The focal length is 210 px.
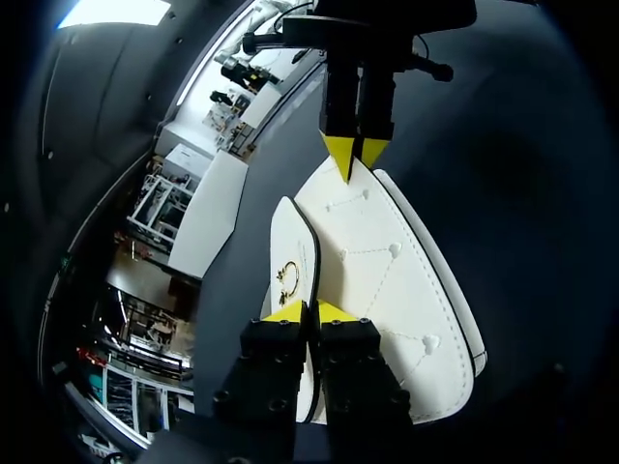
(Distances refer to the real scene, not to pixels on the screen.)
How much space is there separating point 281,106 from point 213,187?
2.489ft

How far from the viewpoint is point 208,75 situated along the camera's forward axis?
12.567 ft

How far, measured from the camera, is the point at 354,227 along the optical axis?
13.7 cm

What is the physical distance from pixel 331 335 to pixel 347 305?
4.9 cm

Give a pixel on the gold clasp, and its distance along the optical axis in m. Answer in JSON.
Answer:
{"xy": [288, 278], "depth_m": 0.156}

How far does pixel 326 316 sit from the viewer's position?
0.310ft

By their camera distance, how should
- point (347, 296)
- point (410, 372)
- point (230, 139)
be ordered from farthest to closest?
point (230, 139)
point (347, 296)
point (410, 372)

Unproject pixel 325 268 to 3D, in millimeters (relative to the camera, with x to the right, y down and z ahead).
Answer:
(12, 28, 147)

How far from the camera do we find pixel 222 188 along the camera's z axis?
0.609 m

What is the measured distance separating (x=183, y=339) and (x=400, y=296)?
4.615 meters

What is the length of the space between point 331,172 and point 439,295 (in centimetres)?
13.9

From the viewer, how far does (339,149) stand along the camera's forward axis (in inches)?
5.52

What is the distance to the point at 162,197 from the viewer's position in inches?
126.35

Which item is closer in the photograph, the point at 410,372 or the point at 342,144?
the point at 410,372

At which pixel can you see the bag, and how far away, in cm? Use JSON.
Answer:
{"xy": [387, 280], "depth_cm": 10.3}

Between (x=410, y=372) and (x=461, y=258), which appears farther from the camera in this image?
(x=461, y=258)

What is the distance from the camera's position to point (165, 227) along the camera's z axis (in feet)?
9.261

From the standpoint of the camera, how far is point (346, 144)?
0.137m

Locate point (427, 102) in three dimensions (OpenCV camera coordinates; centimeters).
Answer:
(14.0, -15.1, 17.8)
